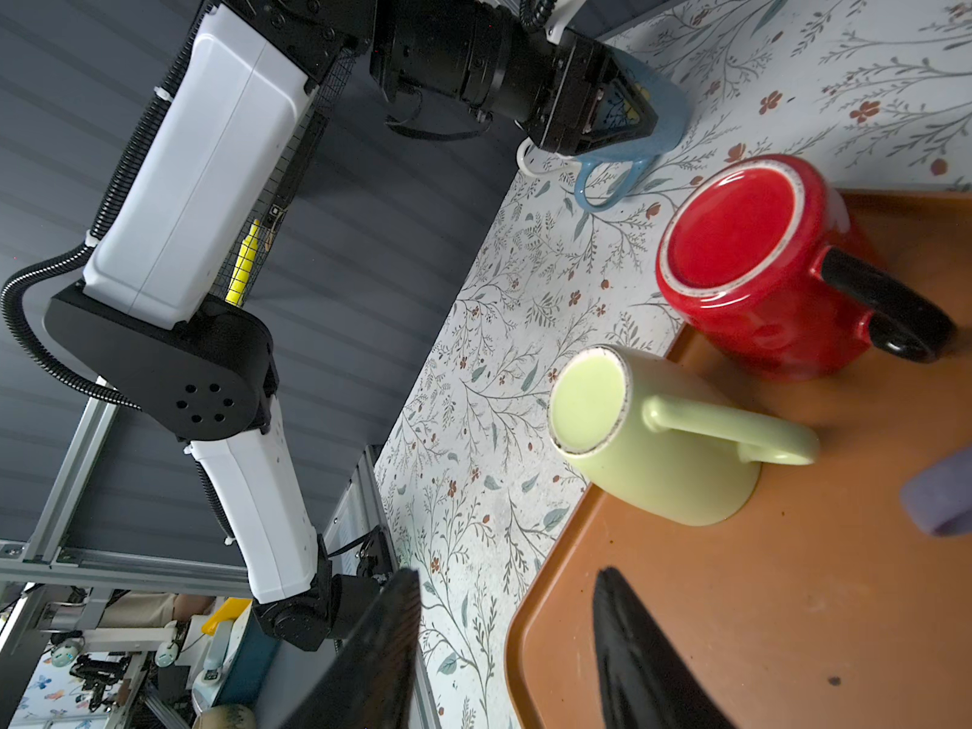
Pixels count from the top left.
Operator: If a printed copy of the photo were rotated by 180 degrees once, where would the green mug at [644, 426] be, left or right?
Robot: left
Operator: To make the red mug at [773, 277] as far from the camera as the blue mug at [676, 115], which way would the red mug at [773, 277] need to move, toward the camera or away from the camera?
Robot: away from the camera
Operator: Moving the blue mug at [676, 115] and the green mug at [644, 426] only sideways so that one eclipses the other as seen from the camera, which does the eclipsing, the blue mug at [676, 115] or the green mug at [644, 426]?
Robot: the green mug
Operator: Reading the image from its top edge downward, does the blue mug at [676, 115] come after the red mug at [773, 277]?
Robot: no
